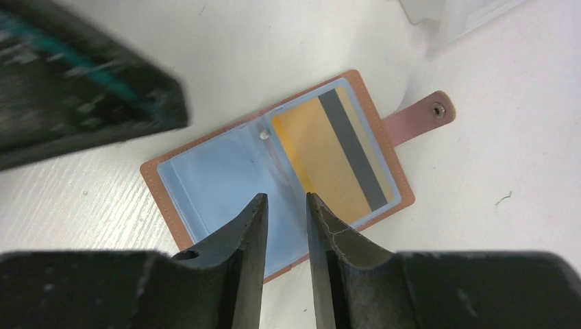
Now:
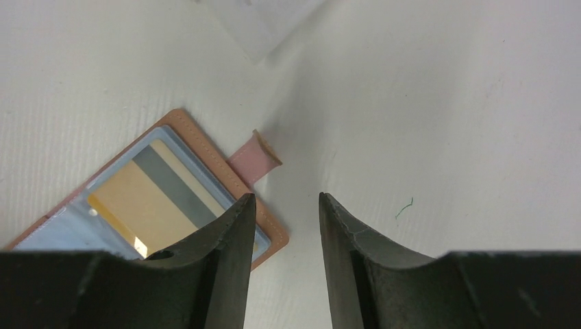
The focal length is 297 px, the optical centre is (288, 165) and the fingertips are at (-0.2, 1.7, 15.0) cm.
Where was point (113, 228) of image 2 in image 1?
[285, 153]
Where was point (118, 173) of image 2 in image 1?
[303, 104]
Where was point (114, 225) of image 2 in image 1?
[287, 150]
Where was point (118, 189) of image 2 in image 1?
[300, 117]
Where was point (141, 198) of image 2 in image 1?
[316, 131]
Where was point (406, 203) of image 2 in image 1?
[505, 194]
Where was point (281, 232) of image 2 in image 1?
[410, 192]
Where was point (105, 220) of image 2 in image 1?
[279, 143]
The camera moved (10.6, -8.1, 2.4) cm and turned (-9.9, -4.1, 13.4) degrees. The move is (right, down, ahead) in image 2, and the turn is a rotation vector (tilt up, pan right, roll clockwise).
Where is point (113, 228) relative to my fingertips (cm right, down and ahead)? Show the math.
Same point in image 1: (285, 153)
Lens distortion: small
Without the rotation = (285, 153) rotated by (9.9, 4.1, -13.4) degrees = (297, 100)
Disparity in x = 297 - 113 = 184 px
Pixels from centre = 297 - 288 = 9 px
Depth = (focal length * move right - pixels from centre * move ahead) / disparity = (297 * 10.6 - 9 * 2.4) / 184 = (3148.2 - 21.6) / 184 = 3126.6 / 184 = 17.0 cm
Right of the camera ≈ -10.2 cm
Down from the camera ≈ 3.6 cm
Offset = (right, down, depth) - fingertips = (-10.2, 3.6, 17.0) - (-0.2, 1.7, 15.0) = (-10.0, 1.9, 2.0) cm
Would closing now pinch that exact spot? no
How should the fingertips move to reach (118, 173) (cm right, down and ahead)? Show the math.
Same point in image 1: (303, 104)
Lens distortion: small
Without the rotation = (303, 104) rotated by (9.9, 4.1, -13.4) degrees = (304, 43)
Disparity in x = 304 - 118 = 186 px
Pixels from centre = 304 - 288 = 16 px
Depth = (focal length * move right - pixels from centre * move ahead) / disparity = (297 * 10.6 - 16 * 2.4) / 186 = (3148.2 - 38.4) / 186 = 3109.8 / 186 = 16.7 cm
Right of the camera = (x - centre x) * depth / focal length = (118 - 288) * 16.7 / 297 = -9.6 cm
Down from the camera = (y - centre y) * depth / focal length = (173 - 165) * 16.7 / 297 = 0.4 cm
Offset = (right, down, depth) - fingertips = (-9.6, 0.4, 16.7) - (-0.2, 1.7, 15.0) = (-9.4, -1.3, 1.7) cm
Would closing now pinch that exact spot? no
